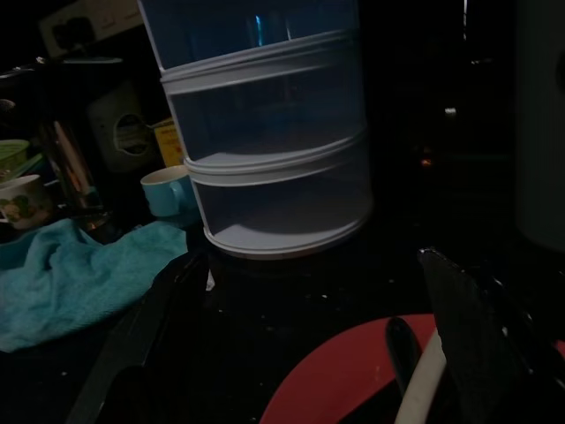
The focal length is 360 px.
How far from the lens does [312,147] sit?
37.4cm

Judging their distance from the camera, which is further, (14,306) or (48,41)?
(48,41)

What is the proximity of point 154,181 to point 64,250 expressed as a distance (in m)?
0.166

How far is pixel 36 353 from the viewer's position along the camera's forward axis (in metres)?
0.331

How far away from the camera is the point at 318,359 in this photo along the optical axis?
0.770 ft

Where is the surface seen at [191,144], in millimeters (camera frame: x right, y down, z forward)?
(-107, -72, 406)

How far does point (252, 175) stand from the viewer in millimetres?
373

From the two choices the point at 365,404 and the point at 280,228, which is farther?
the point at 280,228

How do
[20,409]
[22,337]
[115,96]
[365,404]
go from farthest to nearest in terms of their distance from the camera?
1. [115,96]
2. [22,337]
3. [20,409]
4. [365,404]

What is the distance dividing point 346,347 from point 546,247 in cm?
22.9

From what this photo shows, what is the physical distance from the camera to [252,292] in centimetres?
35.7

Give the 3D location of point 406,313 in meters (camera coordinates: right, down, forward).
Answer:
(0.097, 0.085, 0.292)

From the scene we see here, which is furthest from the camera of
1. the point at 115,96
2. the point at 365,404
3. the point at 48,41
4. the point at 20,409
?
the point at 48,41

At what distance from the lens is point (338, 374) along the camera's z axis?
224 mm

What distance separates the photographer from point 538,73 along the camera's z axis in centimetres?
28.6

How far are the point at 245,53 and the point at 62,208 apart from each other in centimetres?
57.7

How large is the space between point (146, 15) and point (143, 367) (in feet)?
1.271

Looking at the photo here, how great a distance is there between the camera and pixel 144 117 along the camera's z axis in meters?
0.580

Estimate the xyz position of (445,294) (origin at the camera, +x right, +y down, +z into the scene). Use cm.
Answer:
(4.1, 2.2, 9.2)

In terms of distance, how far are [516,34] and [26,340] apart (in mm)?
518

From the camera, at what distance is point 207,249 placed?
1.480 ft

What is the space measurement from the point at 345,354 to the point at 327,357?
0.012 metres

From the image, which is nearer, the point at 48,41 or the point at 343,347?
the point at 343,347
